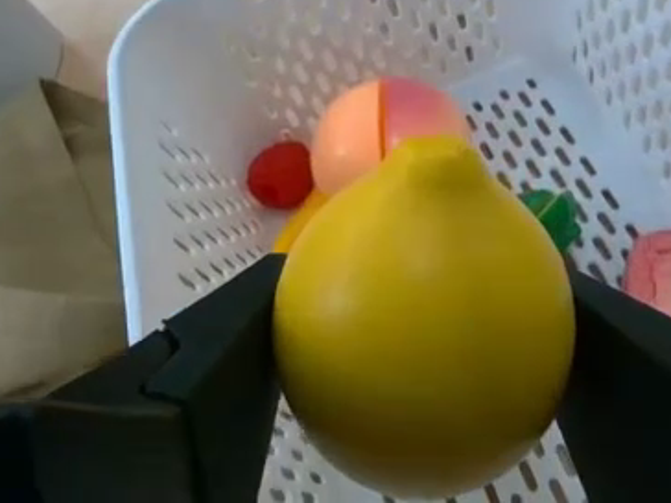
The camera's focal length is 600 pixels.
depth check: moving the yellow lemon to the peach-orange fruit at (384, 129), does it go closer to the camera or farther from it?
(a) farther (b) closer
a
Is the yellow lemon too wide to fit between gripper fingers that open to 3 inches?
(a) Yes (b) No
b
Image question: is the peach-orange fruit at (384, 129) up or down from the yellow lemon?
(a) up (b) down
a
